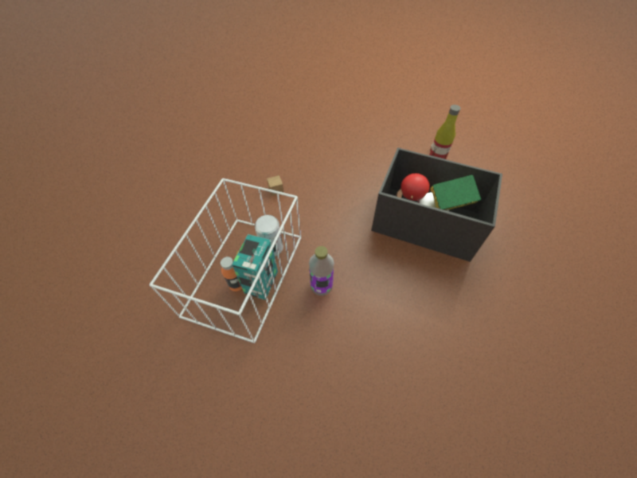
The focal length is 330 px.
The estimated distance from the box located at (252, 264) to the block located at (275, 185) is 386 millimetres.
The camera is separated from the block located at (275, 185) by 1089 millimetres.
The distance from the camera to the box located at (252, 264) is 783 millimetres.
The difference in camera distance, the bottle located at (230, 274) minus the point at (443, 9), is -1098 millimetres.
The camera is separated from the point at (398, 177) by 1077 millimetres.
